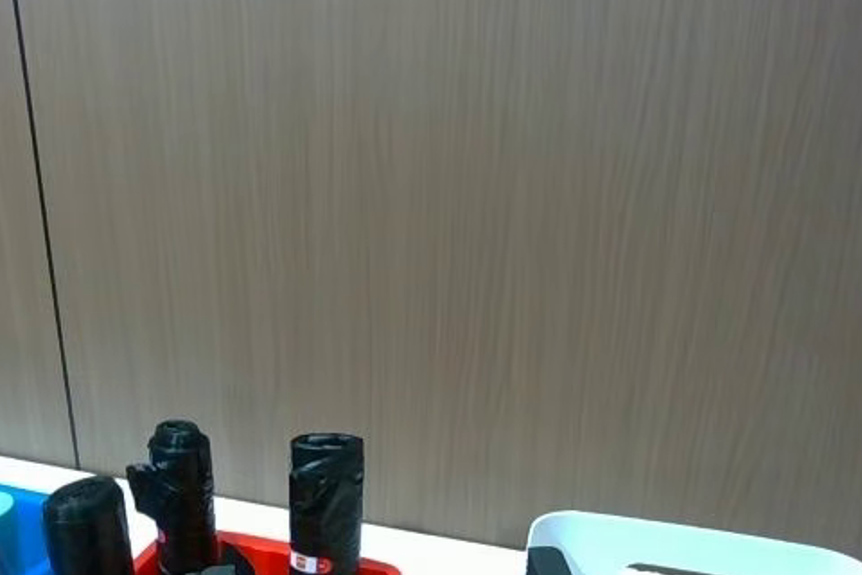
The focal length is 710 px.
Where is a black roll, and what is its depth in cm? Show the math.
Position in the image: (327, 464)
Edges: (291, 560), (358, 563)
Size in pixels = sqrt((358 - 291)^2 + (563 - 560)^2) = 67 px
True size: about 4.1 cm
Distance from the camera = focal length * true size / size in pixels = 710 * 4.1 / 67 = 43.4 cm
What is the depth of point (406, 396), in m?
0.608
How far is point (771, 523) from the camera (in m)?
0.545
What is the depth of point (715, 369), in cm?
52.1
